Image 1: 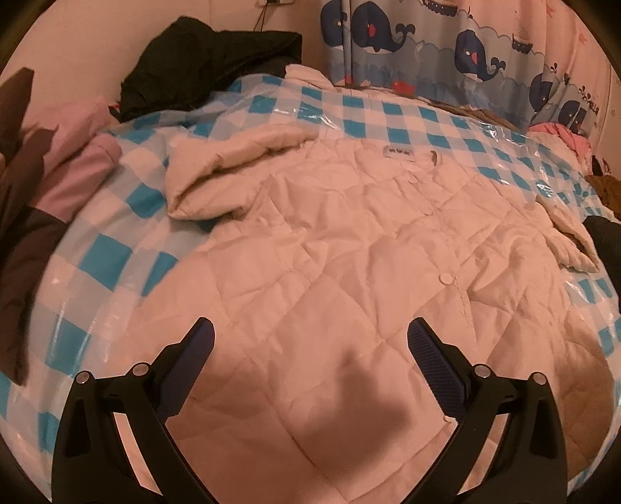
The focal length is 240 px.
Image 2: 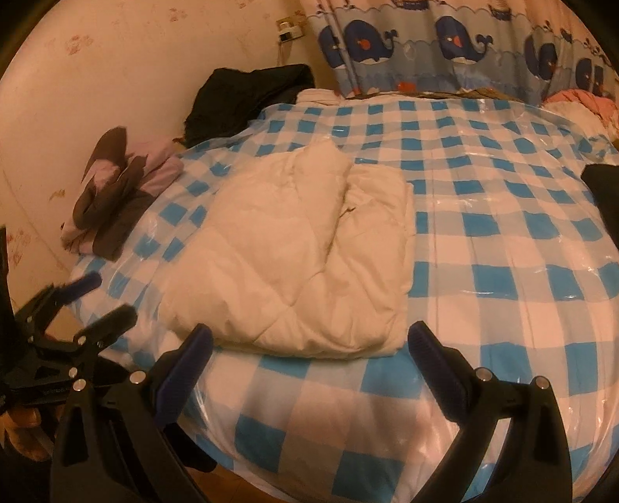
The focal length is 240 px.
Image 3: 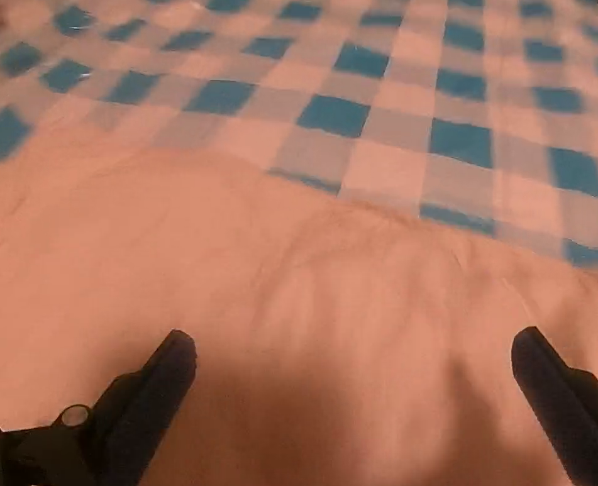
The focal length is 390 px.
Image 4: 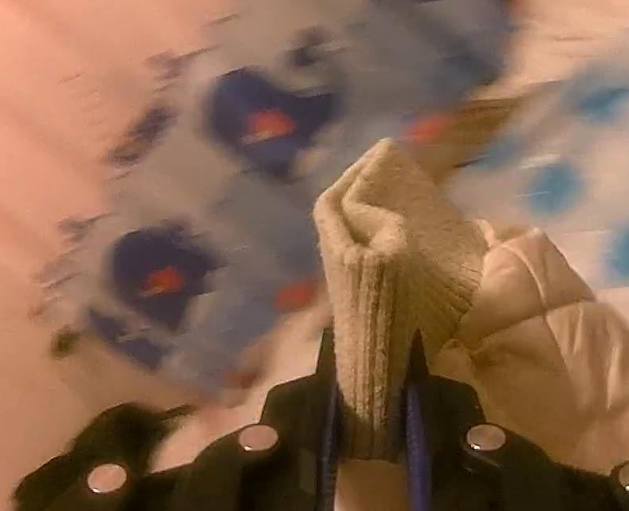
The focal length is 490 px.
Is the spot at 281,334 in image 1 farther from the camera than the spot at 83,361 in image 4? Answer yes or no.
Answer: No.
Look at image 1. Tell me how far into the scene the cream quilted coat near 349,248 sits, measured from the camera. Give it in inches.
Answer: 9.0 in.
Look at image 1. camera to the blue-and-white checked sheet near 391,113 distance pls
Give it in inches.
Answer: 20.0 in.
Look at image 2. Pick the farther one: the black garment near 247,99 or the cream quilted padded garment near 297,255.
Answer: The black garment.
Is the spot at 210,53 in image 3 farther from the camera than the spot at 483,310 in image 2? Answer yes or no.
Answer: Yes.
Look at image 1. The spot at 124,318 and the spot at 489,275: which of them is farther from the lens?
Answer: The spot at 489,275.
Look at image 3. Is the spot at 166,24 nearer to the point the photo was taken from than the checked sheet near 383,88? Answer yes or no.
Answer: No.
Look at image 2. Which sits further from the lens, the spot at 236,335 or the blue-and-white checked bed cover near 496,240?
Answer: The blue-and-white checked bed cover near 496,240.
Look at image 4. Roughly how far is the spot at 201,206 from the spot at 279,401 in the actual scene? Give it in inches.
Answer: 32.5 in.
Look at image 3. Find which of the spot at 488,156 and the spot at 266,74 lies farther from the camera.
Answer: The spot at 266,74.
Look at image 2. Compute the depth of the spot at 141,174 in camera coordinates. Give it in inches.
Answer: 18.1 in.
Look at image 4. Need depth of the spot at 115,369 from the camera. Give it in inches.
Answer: 45.1 in.
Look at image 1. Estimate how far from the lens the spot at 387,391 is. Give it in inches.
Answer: 5.4 in.
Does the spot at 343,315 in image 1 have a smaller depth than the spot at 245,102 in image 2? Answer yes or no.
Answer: Yes.
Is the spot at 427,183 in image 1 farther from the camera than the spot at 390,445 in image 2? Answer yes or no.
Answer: Yes.
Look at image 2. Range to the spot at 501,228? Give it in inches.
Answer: 10.8 in.
